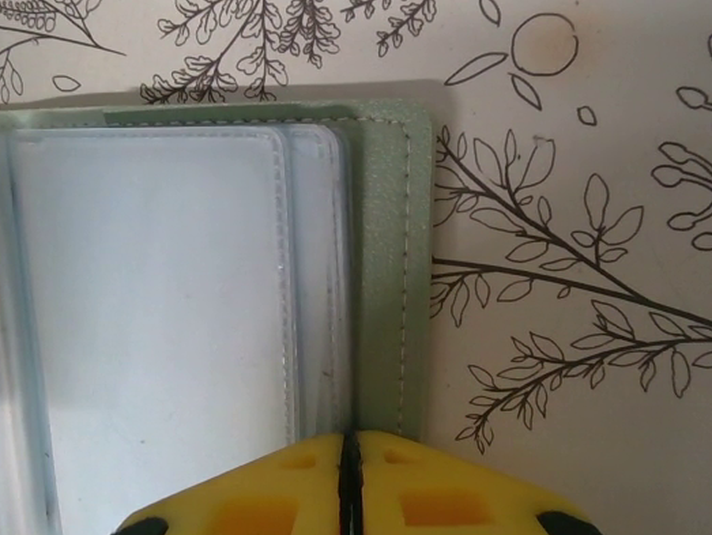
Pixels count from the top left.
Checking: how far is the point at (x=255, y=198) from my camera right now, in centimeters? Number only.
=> 8.6
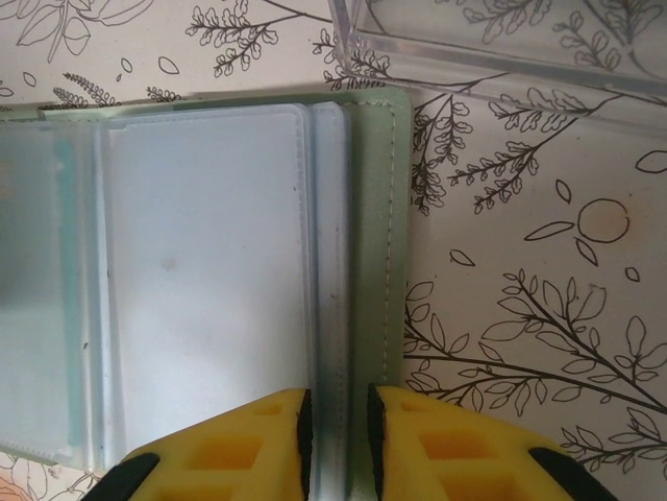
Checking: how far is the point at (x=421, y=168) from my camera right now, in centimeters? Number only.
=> 8.8
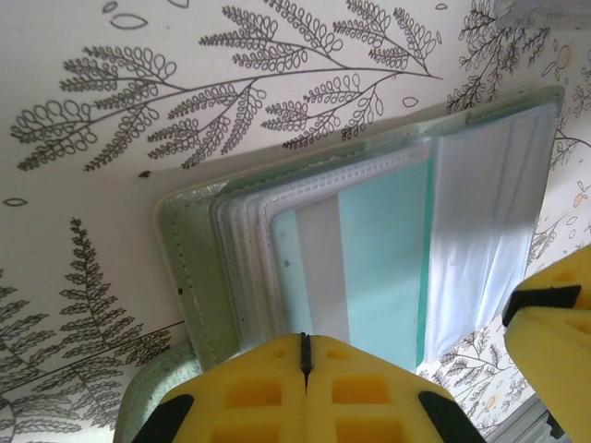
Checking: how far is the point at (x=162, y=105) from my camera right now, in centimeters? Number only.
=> 7.4
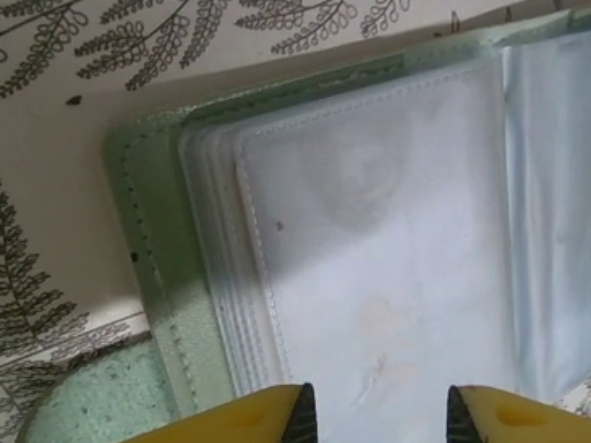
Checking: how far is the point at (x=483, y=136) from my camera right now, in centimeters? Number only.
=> 12.6
